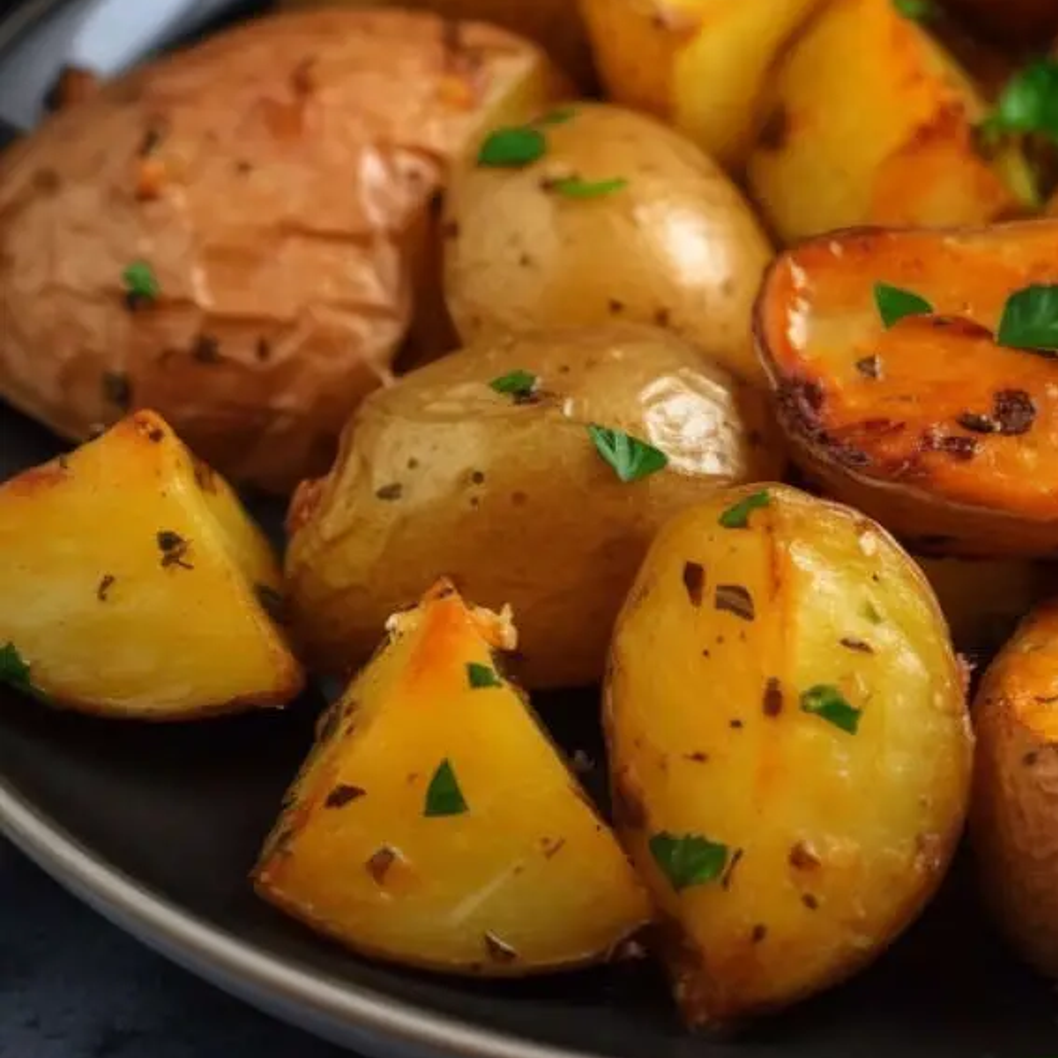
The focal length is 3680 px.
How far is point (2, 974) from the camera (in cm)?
44.9
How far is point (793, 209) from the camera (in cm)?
48.9
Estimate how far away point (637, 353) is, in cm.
43.8
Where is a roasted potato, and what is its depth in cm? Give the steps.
Location: (780, 745)
Edges: (780, 487), (780, 1002)
Span in the image = 1002 - 487 = 515 px
Actual span ≈ 5.5 cm
Distance from the camera = focal length × actual span / span in the image = 3680 × 5.5 / 515 = 39.3 cm
